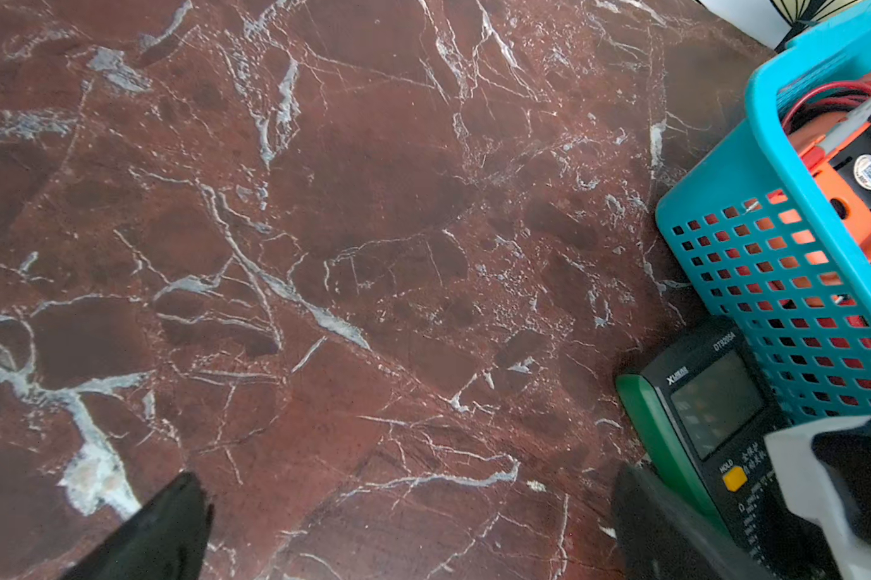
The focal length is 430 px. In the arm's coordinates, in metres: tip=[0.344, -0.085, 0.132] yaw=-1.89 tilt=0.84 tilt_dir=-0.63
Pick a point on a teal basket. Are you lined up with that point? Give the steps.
Teal basket: pixel (777, 266)
Where the gripper would land if lowered vertically: (330, 440)
Error right in the picture ≈ 0.215 m
Error up in the picture ≈ 0.079 m
Picture right, in the arm's axes = (cos(yaw), sin(yaw)) = (cos(-1.89), sin(-1.89)) = (-0.314, -0.949)
Picture up, in the arm's axes = (-sin(yaw), cos(yaw)) = (0.949, -0.314)
Move = error right × picture right + error up × picture up = 0.215 × (-0.314, -0.949) + 0.079 × (0.949, -0.314) = (0.007, -0.229) m
Target = tip + move = (0.344, -0.085) + (0.007, -0.229) = (0.351, -0.314) m
Length of the move = √(0.007² + (-0.229)²) = 0.229 m
Lined up (within 0.02 m)? 0.229 ≥ 0.02, so no
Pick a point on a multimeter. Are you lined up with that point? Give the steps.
Multimeter: pixel (701, 405)
Where the gripper would land if lowered vertically: (330, 440)
Error right in the picture ≈ 0.198 m
Error up in the picture ≈ 0.014 m
Picture right, in the arm's axes = (cos(yaw), sin(yaw)) = (cos(-1.89), sin(-1.89)) = (-0.314, -0.949)
Picture up, in the arm's axes = (-sin(yaw), cos(yaw)) = (0.949, -0.314)
Move = error right × picture right + error up × picture up = 0.198 × (-0.314, -0.949) + 0.014 × (0.949, -0.314) = (-0.049, -0.192) m
Target = tip + move = (0.344, -0.085) + (-0.049, -0.192) = (0.295, -0.277) m
Length of the move = √((-0.049)² + (-0.192)²) = 0.198 m
Lined up (within 0.02 m)? 0.198 ≥ 0.02, so no
